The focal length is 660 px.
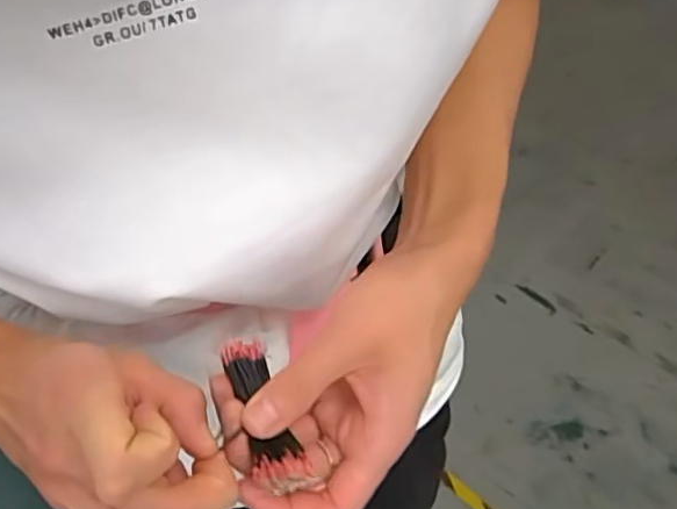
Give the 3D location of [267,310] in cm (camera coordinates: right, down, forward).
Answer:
(-4.5, 3.5, 40.8)

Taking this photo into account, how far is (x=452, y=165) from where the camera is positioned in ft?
1.19

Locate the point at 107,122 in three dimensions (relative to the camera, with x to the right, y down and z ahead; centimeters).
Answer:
(-10.2, -5.8, 28.2)

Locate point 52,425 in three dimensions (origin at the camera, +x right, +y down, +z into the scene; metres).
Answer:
(-0.112, 0.067, 0.250)

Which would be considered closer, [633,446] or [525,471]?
[525,471]

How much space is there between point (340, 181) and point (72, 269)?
129 mm

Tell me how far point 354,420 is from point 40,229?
0.17 metres

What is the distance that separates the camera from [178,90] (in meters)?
0.28

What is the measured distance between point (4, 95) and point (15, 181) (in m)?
0.04

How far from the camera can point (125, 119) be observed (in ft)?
0.93

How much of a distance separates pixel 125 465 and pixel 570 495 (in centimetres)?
152.7

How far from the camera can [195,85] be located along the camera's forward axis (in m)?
0.28

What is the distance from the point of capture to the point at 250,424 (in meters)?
0.28

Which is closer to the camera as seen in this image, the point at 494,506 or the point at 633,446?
the point at 494,506

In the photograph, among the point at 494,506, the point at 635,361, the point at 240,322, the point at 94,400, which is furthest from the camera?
the point at 635,361

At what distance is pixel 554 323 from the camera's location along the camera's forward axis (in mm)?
1951

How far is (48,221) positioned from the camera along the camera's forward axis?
0.940 ft

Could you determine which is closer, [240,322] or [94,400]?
[94,400]

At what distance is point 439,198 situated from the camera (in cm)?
35.0

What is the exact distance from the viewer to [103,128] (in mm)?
282

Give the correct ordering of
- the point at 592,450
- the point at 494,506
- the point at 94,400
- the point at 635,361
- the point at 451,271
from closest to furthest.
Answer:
the point at 94,400 → the point at 451,271 → the point at 494,506 → the point at 592,450 → the point at 635,361

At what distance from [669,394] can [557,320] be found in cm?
33.4

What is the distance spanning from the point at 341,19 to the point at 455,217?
4.52 inches
